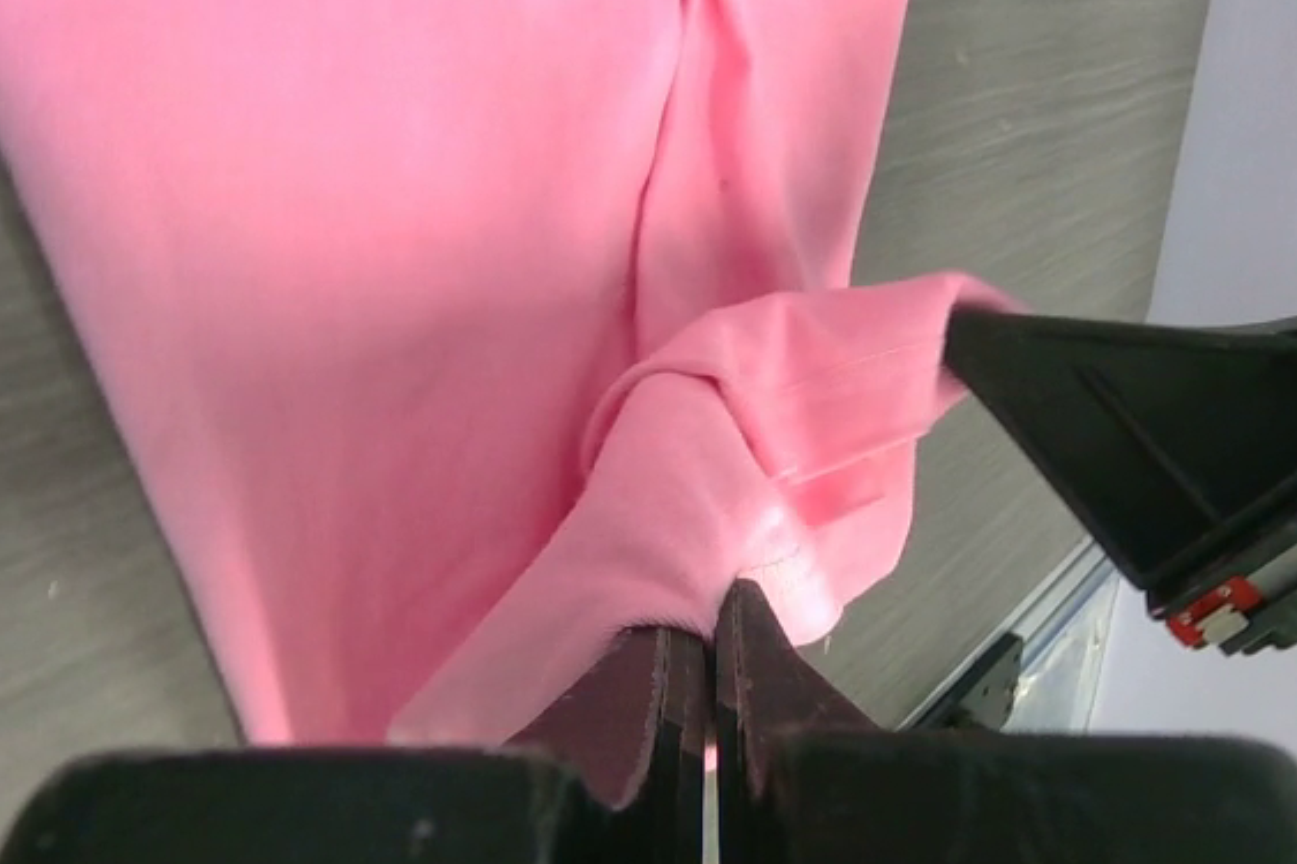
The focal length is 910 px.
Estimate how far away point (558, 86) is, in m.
0.195
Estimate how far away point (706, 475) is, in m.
0.153
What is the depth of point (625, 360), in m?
0.233
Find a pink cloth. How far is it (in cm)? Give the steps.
Pixel: (443, 222)
Opposite edges: (79, 329), (941, 329)
Size in the image = 941 − 79 = 862 px
True size ≈ 17.2 cm
Depth = focal length × true size / size in the image = 910 × 17.2 / 862 = 18.2 cm
